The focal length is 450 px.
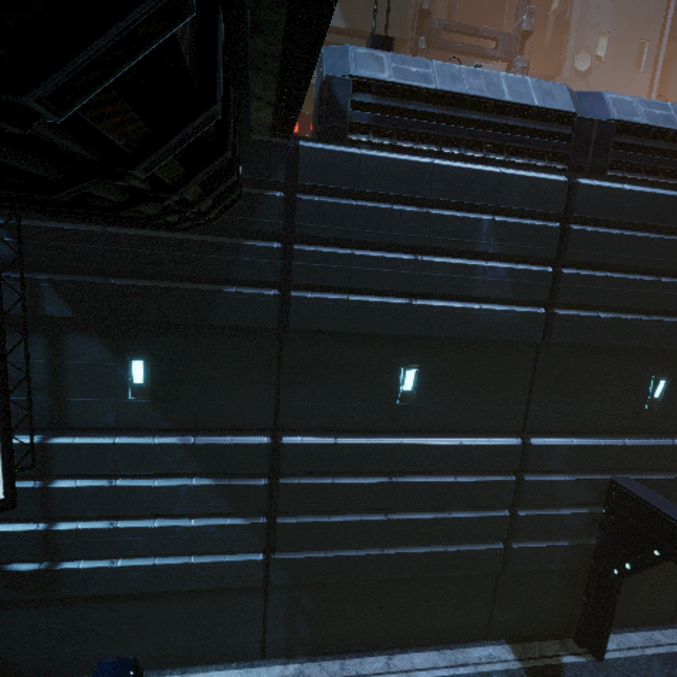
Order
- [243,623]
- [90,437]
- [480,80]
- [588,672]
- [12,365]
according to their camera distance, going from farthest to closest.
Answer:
[588,672]
[243,623]
[480,80]
[90,437]
[12,365]

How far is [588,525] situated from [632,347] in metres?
4.78

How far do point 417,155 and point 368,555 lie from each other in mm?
9076

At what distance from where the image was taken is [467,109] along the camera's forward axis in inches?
379

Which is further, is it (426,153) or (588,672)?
(588,672)

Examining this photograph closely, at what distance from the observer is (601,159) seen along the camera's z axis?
1028 cm

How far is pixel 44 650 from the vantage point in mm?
9869

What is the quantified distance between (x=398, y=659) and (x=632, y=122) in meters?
14.0

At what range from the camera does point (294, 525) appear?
10.1m

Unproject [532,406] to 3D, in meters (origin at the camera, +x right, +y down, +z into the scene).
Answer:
(4.72, 1.66, 10.91)

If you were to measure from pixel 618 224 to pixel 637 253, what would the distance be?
2.71 feet

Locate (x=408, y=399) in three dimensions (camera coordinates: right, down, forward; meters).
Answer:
(1.59, 1.40, 10.29)

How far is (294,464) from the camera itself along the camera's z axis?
32.4ft

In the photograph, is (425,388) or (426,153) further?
(425,388)

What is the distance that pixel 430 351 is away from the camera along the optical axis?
1017 centimetres

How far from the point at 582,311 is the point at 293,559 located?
8.81m

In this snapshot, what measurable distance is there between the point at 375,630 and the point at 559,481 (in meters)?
6.02

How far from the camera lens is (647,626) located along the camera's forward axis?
42.7 feet

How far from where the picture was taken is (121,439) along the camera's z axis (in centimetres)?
916

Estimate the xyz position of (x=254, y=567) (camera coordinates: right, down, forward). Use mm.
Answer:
(-1895, 5206, 10159)

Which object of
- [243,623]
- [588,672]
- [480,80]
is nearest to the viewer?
[480,80]

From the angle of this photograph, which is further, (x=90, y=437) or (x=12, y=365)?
(x=90, y=437)

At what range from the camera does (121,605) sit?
9.99 meters
